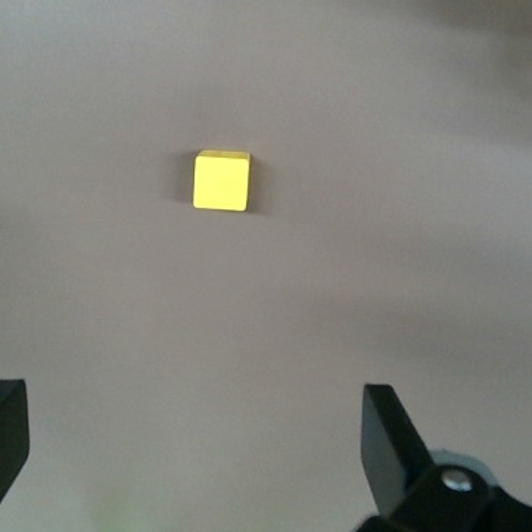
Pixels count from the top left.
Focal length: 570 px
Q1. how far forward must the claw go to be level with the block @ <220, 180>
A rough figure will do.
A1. Approx. 15 inches.

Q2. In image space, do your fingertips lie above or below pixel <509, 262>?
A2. Below.

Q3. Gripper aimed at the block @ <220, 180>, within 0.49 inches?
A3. No

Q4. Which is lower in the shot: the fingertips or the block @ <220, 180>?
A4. The fingertips.

